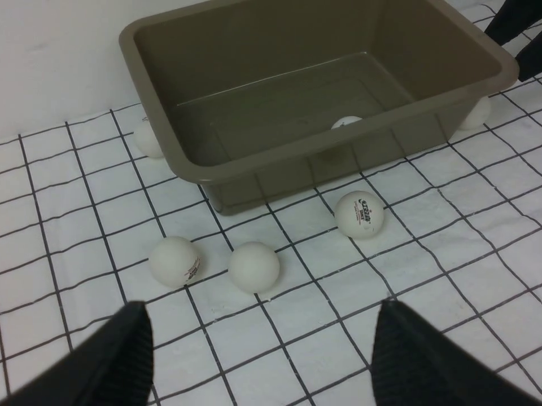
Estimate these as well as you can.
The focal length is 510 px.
**Question:** As seen in the photo, which lies farther from the camera: point (70, 178) or point (514, 324)?
**Answer:** Point (70, 178)

**Question:** For my depth test, please say which of point (24, 154) and point (492, 293) is the farther object.
**Answer:** Point (24, 154)

**Question:** Estimate the camera's range to point (229, 107). Answer in cm.
**Answer:** About 54.1 centimeters

**Question:** I'd like to know which is nearer the camera: point (18, 106) or point (444, 360).
**Answer:** Point (444, 360)

